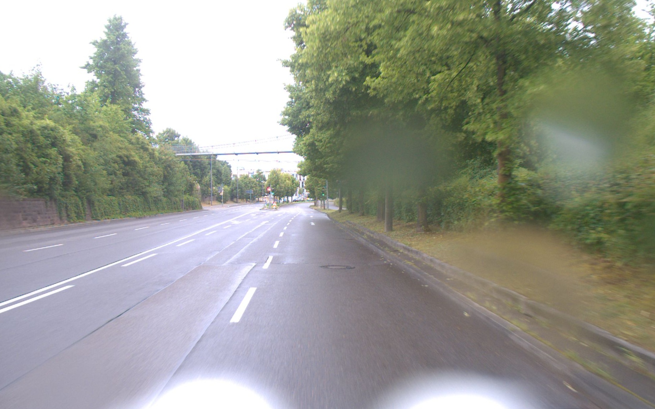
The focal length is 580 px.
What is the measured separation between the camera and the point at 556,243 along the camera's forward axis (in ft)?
35.9

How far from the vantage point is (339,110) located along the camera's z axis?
17.8 m

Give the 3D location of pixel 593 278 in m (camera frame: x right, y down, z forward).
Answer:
(3.61, 0.96, 7.84)

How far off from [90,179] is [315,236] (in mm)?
15993

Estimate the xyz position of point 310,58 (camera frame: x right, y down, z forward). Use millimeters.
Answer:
(-345, -2789, 11525)

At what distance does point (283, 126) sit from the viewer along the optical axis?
2945 centimetres

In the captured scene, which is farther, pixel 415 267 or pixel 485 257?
pixel 415 267

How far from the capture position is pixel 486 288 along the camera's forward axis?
29.6 feet

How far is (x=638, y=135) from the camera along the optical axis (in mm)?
20524

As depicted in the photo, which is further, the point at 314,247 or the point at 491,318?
the point at 314,247

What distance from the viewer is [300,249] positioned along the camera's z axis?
18.4m

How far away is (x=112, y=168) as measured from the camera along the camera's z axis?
37850 millimetres

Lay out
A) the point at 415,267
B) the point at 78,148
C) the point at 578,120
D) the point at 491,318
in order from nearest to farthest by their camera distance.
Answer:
1. the point at 491,318
2. the point at 415,267
3. the point at 578,120
4. the point at 78,148

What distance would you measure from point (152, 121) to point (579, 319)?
70.7 meters

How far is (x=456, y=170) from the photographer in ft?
140

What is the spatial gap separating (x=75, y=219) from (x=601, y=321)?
96.9 ft

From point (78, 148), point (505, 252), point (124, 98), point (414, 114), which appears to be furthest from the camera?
point (124, 98)

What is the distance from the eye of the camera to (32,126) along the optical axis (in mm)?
28406

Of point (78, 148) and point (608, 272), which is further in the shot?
point (78, 148)

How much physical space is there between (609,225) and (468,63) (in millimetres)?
5036

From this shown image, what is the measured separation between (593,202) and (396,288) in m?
3.54

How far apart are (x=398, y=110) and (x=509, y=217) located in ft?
22.4

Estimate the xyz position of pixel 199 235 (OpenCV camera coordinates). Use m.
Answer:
(-5.47, 1.26, 24.67)
